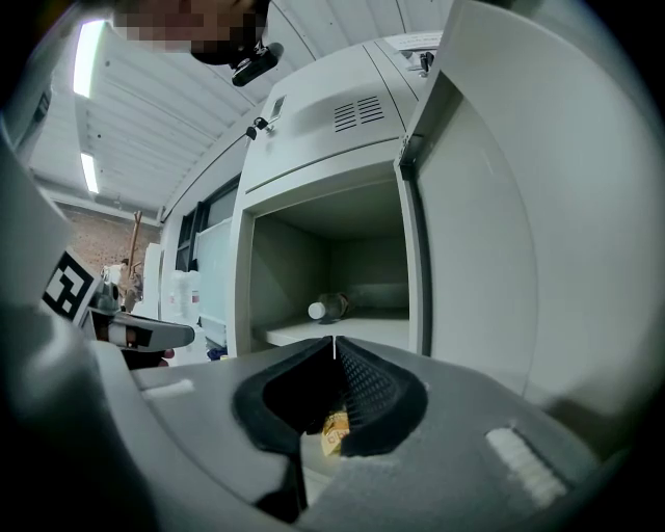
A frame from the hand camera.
I'm trying to figure out how much farther back the locker at (321, 136) is than the spot at pixel (457, 194). Any idea? Answer in a sentence.
=> The locker at (321, 136) sits 9.8 centimeters further back.
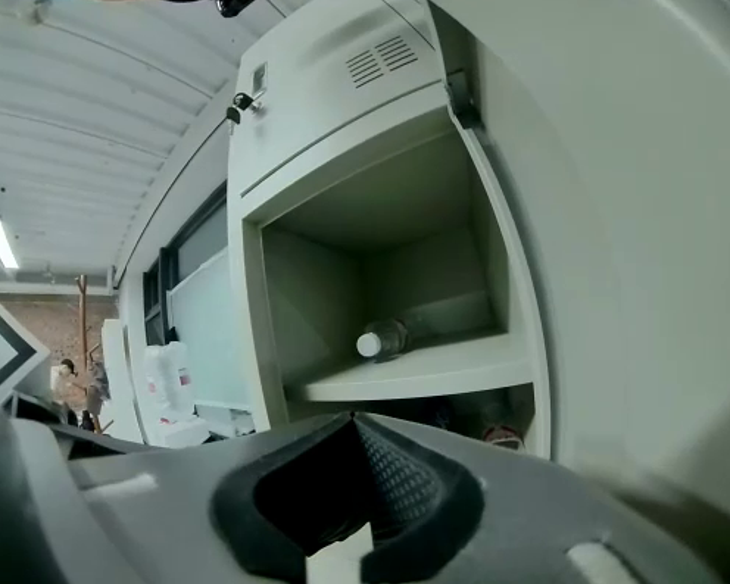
I'm trying to figure out how much farther back the open locker at (383, 268) is than the spot at pixel (487, 155). Any idea? Answer in a sentence.
=> The open locker at (383, 268) sits 45.1 centimeters further back.
